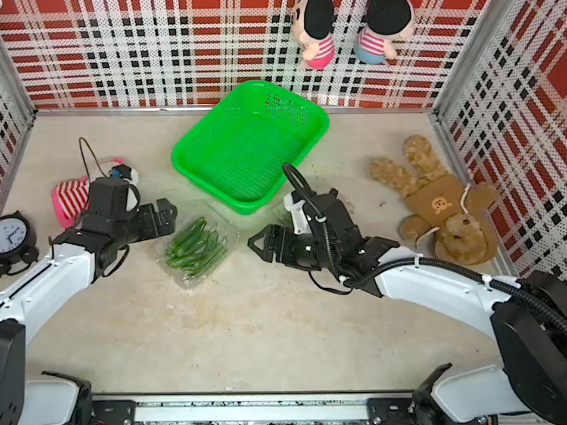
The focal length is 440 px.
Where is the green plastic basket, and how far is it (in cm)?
(245, 152), 113.9 cm
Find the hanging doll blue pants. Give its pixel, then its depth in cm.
(389, 14), 93.8 cm
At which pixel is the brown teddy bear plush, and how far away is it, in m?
(458, 216), 0.899 m
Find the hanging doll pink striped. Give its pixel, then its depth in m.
(312, 19), 0.965 m
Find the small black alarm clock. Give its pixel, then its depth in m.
(9, 241), 0.954 m
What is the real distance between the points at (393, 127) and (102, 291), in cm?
87.4
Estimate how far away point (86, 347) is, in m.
0.847
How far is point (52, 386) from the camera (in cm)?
59.5
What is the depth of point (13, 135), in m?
1.221
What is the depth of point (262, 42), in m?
1.134
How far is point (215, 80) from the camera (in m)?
1.240
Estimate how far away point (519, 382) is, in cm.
46.1
